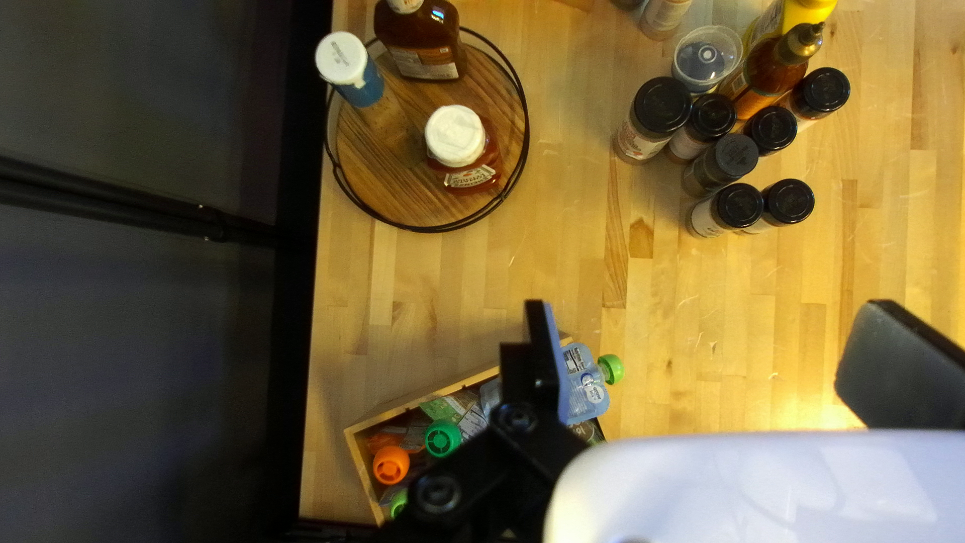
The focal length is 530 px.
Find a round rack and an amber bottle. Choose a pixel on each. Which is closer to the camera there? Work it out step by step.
Round rack: at (387, 180), depth ≈ 63.2 cm
Amber bottle: at (417, 23), depth ≈ 49.5 cm
Comparison: 49.5 < 63.2
Closer to the camera: amber bottle
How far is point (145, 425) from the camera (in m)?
0.60
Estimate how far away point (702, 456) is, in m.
0.08
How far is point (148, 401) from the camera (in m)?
0.60
